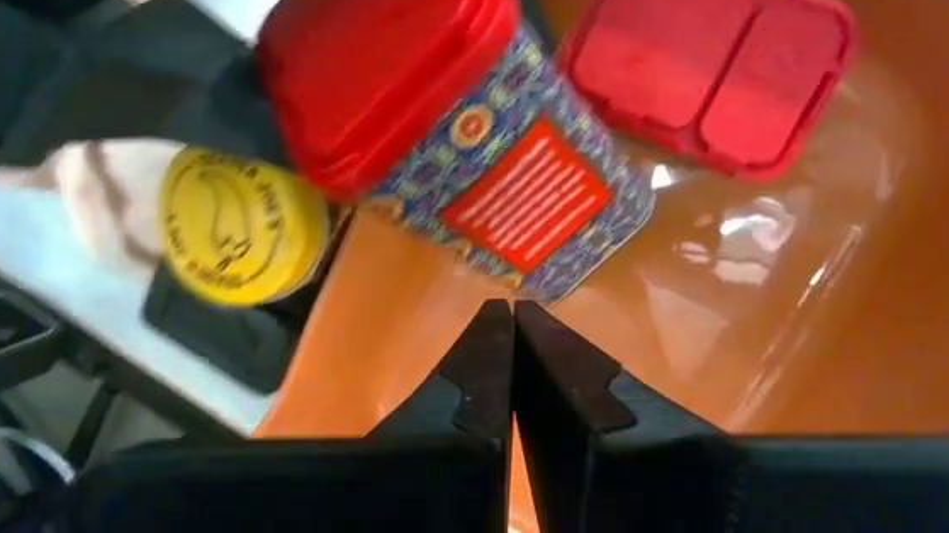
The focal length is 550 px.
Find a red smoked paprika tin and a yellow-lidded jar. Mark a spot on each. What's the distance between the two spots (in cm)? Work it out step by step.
Red smoked paprika tin: at (440, 128), depth ~ 9.7 cm
Yellow-lidded jar: at (252, 275), depth ~ 17.4 cm
Difference across the image ~ 7.0 cm
Depth difference = 17.4 - 9.7 = 7.7 cm
Distance = sqrt(difference across the image**2 + depth difference**2) = sqrt(7.0**2 + 7.7**2) = 10.4 cm
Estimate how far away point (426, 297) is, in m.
0.26
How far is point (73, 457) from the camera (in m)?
1.33
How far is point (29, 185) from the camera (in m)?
0.28
